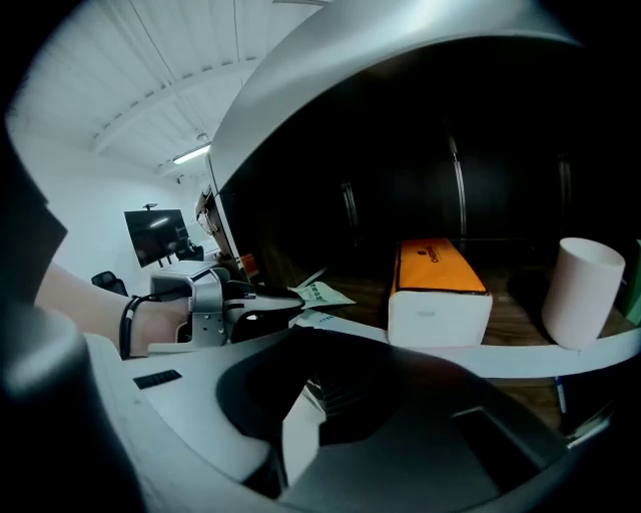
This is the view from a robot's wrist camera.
Prompt: Taking depth into account, what's the distance between point (194,301) and point (350,321)? Tell me briefly.
Response: About 18.7cm apart.

Prompt: How far into the scene is point (194,301), counting from the camera? Tell me briefly.
Response: About 10.7cm.

Prompt: Okay, how far behind point (277,258) does point (186,216) sit? Tell me briefly.
Response: Point (186,216) is farther by 257.7cm.

Prompt: Which of point (192,172) and point (367,286) is at the front, depth-wise? Tell me briefly.
Response: I'd say point (367,286).

Prompt: Point (350,321) or point (200,150), farther from camera? Tell me briefly.
Response: Point (200,150) sits farther back.

